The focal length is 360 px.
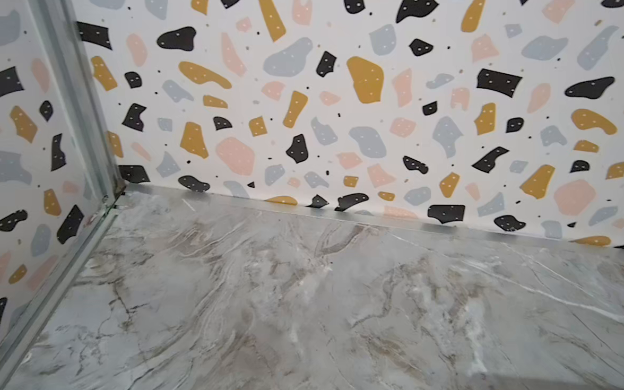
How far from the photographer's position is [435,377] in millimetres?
363

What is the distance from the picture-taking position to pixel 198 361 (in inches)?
13.50

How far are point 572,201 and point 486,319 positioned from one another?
0.24m

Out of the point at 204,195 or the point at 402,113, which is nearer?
the point at 402,113

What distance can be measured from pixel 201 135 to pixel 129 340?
263 mm

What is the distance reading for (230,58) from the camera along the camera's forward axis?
43.7 cm

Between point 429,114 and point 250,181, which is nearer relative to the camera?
point 429,114

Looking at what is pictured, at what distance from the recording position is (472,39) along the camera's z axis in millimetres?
420

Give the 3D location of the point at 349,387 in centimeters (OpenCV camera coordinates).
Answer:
(3.6, 17.8, 34.4)

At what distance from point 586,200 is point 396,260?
0.30 metres

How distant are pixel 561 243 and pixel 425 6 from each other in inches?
15.67

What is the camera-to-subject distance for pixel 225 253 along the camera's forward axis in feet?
1.47

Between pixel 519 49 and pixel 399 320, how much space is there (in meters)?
0.32

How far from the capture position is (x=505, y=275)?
0.48m

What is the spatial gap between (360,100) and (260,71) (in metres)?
0.13

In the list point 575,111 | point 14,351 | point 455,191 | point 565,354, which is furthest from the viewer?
point 455,191

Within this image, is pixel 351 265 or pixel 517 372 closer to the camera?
pixel 517 372

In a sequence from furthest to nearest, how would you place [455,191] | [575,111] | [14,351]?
[455,191] → [575,111] → [14,351]

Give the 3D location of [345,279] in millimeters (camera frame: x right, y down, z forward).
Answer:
(40, 100, 443)

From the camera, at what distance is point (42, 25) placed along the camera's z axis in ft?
1.28

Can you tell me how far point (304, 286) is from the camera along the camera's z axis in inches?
16.83

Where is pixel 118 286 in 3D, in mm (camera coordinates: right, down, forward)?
(-221, 98, 393)

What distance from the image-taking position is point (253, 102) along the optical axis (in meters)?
0.47
